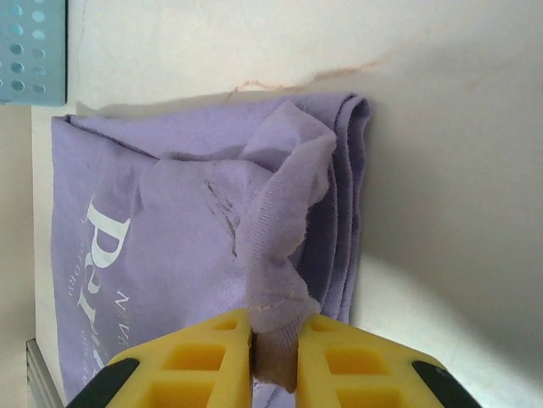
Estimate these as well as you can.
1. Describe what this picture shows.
A gripper with yellow jaws pinches part of a folded purple garment with white lettering on a pale surface, with the corner of a perforated light-blue object at the upper left.
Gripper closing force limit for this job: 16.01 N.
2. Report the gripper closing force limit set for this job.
16.01 N
3. Which is closer to where the photo was taken from, the basket located at (30, 47) or pixel (321, 371)?
pixel (321, 371)
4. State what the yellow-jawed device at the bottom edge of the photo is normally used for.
It is used for gripping and picking up objects.
5. How far away does pixel (36, 261) sit from the point where this was shot?
approx. 474 mm
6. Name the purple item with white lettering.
A folded piece of clothing, likely a t-shirt.
